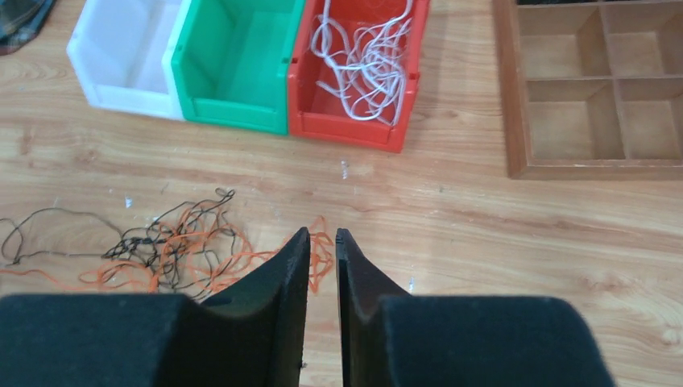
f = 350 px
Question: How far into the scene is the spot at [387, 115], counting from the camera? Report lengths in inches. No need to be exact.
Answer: About 14 inches from the camera.

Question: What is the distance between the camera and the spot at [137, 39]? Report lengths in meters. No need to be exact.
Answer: 0.44 meters.

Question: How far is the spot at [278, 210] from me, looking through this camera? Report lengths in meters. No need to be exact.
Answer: Maybe 0.38 meters.

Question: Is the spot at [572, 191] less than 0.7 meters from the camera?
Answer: Yes

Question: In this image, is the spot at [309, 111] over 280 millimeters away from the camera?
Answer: Yes

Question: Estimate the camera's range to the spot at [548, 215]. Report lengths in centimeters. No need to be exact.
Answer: About 35 centimeters from the camera.

